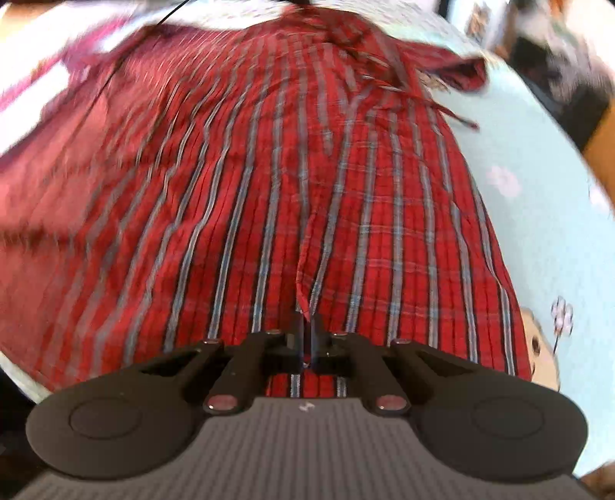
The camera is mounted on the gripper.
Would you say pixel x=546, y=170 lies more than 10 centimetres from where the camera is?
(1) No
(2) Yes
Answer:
(2)
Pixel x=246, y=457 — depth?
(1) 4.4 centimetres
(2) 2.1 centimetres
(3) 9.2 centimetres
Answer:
(1)
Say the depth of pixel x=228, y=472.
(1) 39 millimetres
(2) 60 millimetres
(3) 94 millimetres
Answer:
(1)
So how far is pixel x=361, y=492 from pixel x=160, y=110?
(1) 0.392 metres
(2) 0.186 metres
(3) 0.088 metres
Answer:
(1)
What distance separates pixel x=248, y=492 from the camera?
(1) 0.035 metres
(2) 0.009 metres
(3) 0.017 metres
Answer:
(1)
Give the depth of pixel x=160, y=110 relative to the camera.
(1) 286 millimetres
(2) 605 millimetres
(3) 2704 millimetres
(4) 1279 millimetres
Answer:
(1)
